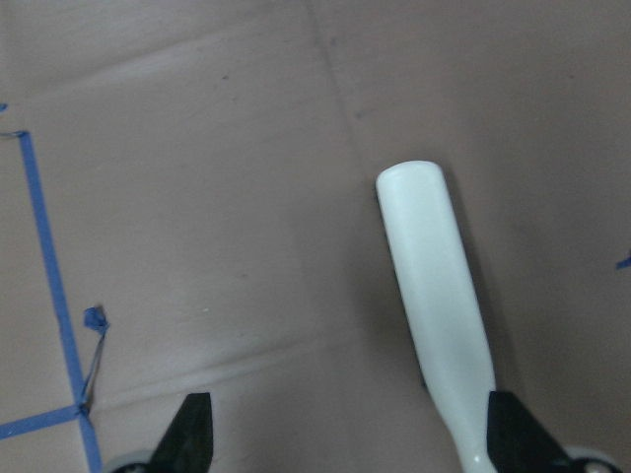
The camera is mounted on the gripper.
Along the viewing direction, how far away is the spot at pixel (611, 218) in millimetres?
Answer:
305 mm
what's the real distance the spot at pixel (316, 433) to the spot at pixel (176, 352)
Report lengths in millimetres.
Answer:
110 mm
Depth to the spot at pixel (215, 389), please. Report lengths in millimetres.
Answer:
313 mm
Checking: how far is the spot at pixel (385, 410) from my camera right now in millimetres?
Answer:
302 mm
